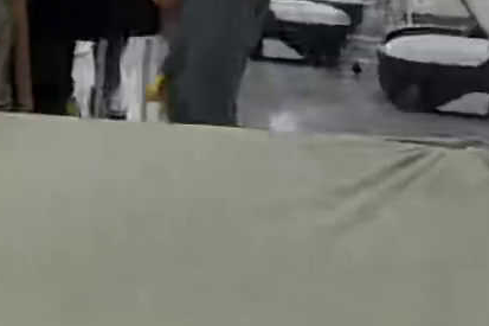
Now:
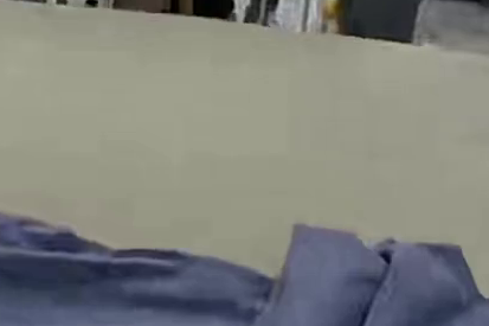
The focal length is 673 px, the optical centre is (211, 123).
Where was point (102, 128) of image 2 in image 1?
out of view
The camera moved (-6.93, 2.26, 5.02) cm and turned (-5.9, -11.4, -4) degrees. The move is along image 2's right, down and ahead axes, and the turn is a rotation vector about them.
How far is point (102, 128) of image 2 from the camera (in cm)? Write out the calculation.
Same point in image 1: out of view, so can't triangulate
Estimated depth ≈ 67.2 cm
